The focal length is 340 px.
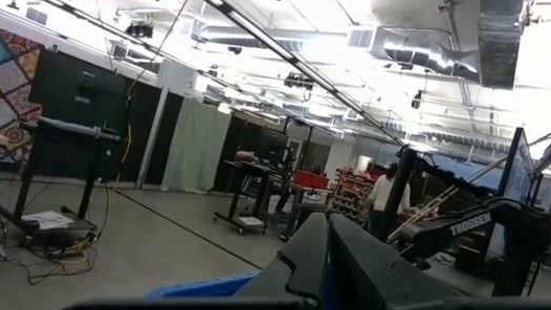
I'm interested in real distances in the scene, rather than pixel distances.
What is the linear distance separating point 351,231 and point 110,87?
3758mm

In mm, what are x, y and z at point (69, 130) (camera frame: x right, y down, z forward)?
(-1818, -214, 3117)

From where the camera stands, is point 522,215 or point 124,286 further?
point 124,286

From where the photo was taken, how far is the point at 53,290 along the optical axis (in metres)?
2.475

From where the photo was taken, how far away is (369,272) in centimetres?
6.5

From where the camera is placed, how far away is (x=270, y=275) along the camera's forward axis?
0.065m

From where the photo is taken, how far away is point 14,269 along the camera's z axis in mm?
2644

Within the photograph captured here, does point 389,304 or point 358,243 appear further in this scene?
point 358,243

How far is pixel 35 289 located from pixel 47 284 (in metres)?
0.096

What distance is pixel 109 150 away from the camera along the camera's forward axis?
135.68 inches

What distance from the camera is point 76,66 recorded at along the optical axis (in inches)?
125.88

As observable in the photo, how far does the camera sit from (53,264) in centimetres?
284.8

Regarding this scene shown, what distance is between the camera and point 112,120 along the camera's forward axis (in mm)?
3447

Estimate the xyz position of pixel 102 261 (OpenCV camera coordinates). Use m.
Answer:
(-1.547, 0.955, 3.084)

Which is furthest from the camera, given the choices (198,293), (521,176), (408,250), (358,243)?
(521,176)

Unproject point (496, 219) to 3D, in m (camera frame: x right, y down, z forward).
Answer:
(0.458, 0.134, 0.666)

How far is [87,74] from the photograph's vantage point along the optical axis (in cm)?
325.8

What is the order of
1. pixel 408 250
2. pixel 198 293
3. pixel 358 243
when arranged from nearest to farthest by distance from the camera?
pixel 358 243 < pixel 198 293 < pixel 408 250

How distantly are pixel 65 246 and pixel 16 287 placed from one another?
782 millimetres

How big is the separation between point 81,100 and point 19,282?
1.603 metres

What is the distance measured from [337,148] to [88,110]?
3.924m

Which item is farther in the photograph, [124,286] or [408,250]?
[124,286]

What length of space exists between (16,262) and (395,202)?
3.036 metres
